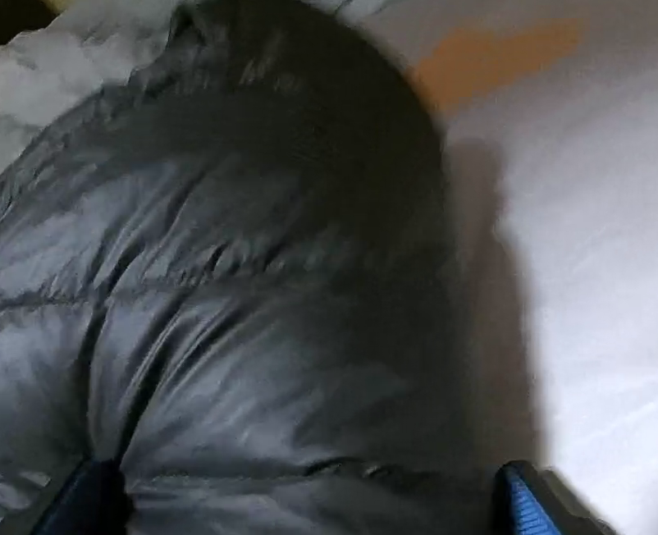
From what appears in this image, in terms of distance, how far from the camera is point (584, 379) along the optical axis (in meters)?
0.123

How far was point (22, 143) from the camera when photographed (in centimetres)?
64.4

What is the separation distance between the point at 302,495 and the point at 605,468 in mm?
77

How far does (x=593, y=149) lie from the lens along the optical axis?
0.592 feet

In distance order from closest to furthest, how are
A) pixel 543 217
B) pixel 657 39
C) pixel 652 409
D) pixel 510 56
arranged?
pixel 652 409 < pixel 543 217 < pixel 657 39 < pixel 510 56

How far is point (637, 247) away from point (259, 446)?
12.9 cm

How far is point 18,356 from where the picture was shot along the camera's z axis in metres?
0.107

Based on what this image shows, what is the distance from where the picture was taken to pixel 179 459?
0.304 ft

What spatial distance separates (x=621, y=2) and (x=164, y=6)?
0.543m

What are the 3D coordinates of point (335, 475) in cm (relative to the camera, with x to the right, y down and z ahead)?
(0.2, 3.7, 8.4)

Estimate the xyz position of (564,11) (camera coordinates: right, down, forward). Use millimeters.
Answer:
(158, -175, 282)

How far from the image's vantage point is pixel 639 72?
7.66 inches

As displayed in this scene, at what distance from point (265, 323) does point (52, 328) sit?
5.4 centimetres

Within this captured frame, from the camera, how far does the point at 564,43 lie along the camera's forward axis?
0.828 ft

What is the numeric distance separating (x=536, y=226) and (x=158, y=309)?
5.27 inches

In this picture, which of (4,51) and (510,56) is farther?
(4,51)

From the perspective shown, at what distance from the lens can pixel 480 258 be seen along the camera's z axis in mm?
177

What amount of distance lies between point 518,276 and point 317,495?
0.360 feet

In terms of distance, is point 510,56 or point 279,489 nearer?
point 279,489

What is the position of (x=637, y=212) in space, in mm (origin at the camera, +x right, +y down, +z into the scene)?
(104, -21, 147)

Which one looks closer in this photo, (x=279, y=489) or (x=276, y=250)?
(x=279, y=489)

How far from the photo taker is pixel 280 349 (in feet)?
0.310

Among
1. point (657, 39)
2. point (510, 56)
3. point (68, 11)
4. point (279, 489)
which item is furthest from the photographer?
point (68, 11)
